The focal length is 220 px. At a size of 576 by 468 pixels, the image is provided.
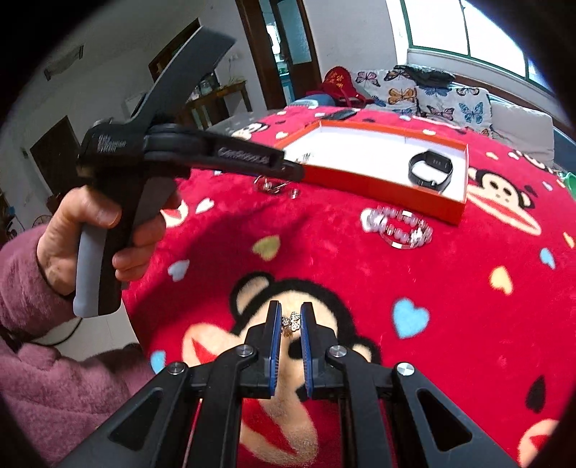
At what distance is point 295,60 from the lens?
2058 millimetres

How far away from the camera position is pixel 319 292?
6.91 inches

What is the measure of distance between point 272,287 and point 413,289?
0.119 m

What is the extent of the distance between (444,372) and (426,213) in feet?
0.523

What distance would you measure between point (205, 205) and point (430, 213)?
29.9 cm

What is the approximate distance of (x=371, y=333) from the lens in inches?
5.59

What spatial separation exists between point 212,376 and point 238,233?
0.198m

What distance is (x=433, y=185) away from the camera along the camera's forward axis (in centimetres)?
20.5

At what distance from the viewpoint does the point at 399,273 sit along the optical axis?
0.168 m

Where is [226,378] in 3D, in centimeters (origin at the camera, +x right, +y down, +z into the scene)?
(-2.1, 4.3, 6.3)

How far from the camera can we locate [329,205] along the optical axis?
9.77 inches

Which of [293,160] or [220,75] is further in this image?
[220,75]

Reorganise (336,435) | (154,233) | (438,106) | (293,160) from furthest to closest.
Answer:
(438,106), (293,160), (154,233), (336,435)

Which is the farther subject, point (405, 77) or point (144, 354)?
point (405, 77)

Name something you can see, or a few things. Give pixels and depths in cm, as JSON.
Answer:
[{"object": "small gold charm", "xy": [292, 322], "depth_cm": 16.2}]

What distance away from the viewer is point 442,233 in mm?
184

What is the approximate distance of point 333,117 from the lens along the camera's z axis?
1.465 ft

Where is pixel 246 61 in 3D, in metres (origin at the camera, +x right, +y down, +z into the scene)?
(-0.523, -2.309, 1.951)
